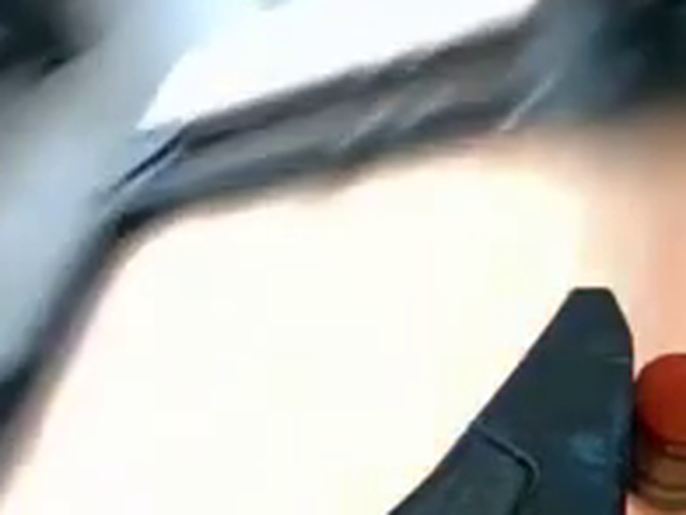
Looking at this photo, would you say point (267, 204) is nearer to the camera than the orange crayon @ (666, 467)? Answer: No
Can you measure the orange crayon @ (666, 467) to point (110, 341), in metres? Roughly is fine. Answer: About 0.61 m, straight-line.
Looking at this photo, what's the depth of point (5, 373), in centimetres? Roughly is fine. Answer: That's 68 cm.
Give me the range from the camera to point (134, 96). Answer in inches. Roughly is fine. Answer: It's 129 in away.
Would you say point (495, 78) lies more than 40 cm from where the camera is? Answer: Yes
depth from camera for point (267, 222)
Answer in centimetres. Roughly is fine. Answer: That's 67 cm.
